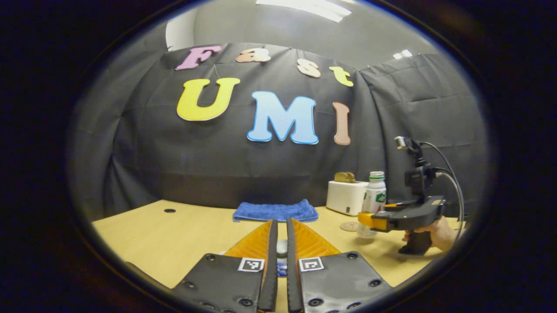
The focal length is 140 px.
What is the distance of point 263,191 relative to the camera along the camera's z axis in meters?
0.671

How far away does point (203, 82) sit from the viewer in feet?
2.068

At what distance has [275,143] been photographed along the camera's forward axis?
69.6cm

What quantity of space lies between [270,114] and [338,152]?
1.566 ft

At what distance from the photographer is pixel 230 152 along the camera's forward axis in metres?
0.644

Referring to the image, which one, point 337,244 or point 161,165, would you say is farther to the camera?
point 161,165

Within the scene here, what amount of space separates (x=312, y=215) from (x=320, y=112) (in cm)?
66.6

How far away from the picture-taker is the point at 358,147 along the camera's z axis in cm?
84.9

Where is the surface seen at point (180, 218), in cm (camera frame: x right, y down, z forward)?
(-40.2, 26.7, 41.7)

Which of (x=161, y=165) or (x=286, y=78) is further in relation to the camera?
(x=286, y=78)

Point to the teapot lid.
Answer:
(282,248)

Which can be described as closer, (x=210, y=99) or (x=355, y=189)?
(x=355, y=189)

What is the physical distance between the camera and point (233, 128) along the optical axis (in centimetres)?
65.7

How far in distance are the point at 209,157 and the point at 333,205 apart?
27.08 inches

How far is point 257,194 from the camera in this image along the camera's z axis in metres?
0.666

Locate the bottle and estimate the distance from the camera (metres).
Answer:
(374,194), 0.250 metres

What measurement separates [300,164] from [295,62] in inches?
35.16

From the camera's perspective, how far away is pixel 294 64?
2.653 ft

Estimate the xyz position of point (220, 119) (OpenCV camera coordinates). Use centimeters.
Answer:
(-30.3, -24.0, 64.4)

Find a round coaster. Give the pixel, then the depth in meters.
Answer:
[350,226], 0.421 meters
